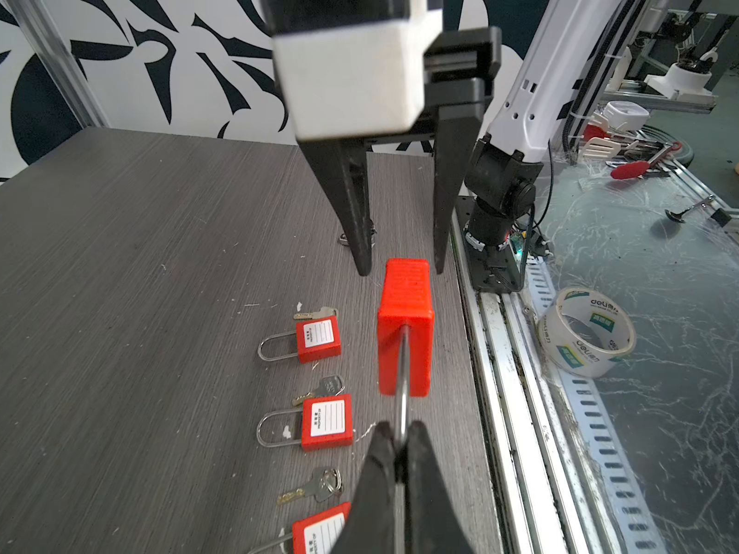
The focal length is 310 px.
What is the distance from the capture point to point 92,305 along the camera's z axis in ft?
1.295

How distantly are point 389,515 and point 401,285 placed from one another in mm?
76

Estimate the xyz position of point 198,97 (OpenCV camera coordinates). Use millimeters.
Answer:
(-350, -350, 665)

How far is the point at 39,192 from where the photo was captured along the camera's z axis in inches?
20.71

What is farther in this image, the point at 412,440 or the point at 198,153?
the point at 198,153

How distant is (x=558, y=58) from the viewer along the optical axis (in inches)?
11.39

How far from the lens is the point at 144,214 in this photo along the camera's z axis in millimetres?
501

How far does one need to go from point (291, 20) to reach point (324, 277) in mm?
372

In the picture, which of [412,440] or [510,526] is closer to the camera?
[412,440]

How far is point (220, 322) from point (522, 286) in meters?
0.387

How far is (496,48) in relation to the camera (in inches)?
4.73

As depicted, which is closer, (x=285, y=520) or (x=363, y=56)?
(x=363, y=56)

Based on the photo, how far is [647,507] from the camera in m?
0.262

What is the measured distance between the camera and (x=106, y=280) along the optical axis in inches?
16.49

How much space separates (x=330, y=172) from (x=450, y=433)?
0.882ft

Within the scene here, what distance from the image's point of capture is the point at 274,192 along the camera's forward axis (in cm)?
54.7

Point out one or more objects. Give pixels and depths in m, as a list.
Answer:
- red padlock (405, 326): 0.109 m

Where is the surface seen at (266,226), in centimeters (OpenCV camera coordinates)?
(-15.6, -7.5, 49.2)
